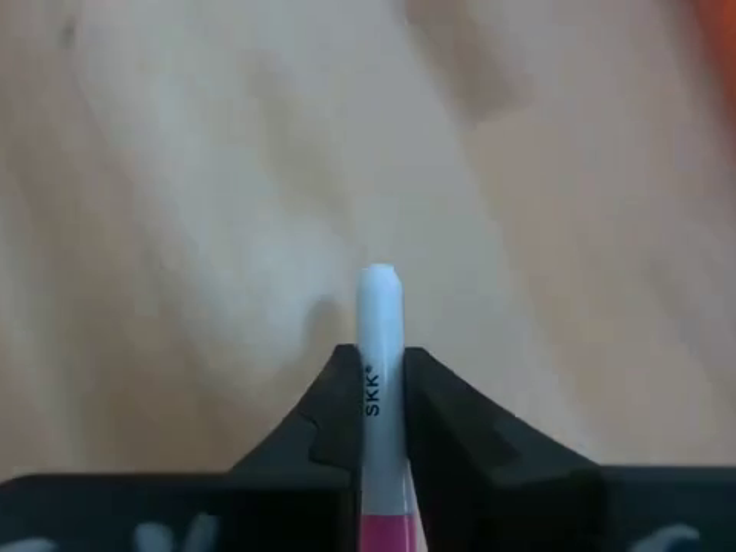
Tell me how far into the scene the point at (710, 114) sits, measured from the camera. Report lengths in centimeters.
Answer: approximately 18.9 centimeters
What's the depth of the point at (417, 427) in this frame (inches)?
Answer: approximately 3.3 inches
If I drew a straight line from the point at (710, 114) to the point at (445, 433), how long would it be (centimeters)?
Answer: approximately 18.2 centimeters
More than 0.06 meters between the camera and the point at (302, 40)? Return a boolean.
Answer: true
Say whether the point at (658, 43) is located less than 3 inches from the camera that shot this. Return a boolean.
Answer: false
